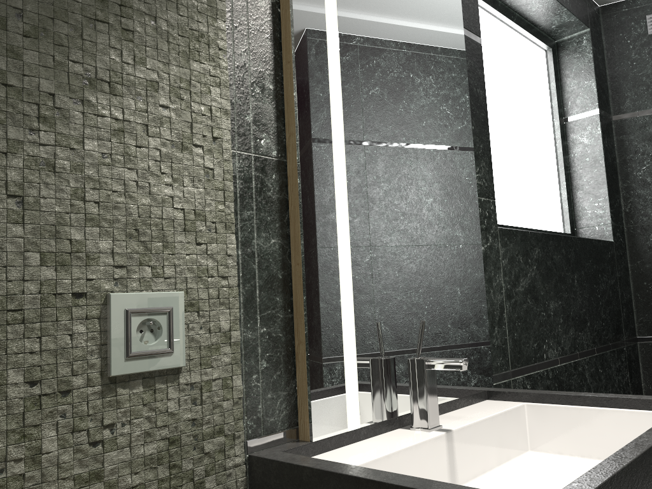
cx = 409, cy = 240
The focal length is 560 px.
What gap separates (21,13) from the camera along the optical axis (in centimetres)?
84

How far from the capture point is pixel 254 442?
1047 mm

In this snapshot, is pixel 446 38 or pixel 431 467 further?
pixel 446 38

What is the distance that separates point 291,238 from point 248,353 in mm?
250

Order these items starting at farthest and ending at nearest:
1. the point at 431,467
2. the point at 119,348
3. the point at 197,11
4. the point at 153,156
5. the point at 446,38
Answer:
the point at 446,38 → the point at 431,467 → the point at 197,11 → the point at 153,156 → the point at 119,348

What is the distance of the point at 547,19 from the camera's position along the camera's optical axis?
8.70 feet

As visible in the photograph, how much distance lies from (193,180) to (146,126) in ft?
0.39

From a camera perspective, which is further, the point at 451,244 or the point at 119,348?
the point at 451,244

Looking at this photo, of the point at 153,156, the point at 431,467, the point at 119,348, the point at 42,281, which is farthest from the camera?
the point at 431,467

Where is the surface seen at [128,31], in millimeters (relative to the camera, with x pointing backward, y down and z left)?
(-962, -361, 485)

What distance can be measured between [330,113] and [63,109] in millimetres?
530

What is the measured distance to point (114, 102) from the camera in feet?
3.04

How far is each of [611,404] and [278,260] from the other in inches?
34.1

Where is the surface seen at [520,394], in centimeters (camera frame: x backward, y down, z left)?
(-151, 42, -30)

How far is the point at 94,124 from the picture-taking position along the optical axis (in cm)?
90

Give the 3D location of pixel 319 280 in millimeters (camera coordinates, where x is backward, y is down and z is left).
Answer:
(-1161, 84, 187)

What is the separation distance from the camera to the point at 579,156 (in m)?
2.78

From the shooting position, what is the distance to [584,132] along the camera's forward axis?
2767mm

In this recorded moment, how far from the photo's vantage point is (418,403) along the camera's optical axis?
1.26 metres

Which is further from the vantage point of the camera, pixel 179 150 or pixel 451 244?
pixel 451 244

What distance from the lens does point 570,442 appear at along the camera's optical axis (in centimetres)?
141

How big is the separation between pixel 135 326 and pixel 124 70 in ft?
1.42

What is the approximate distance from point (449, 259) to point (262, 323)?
0.60 meters
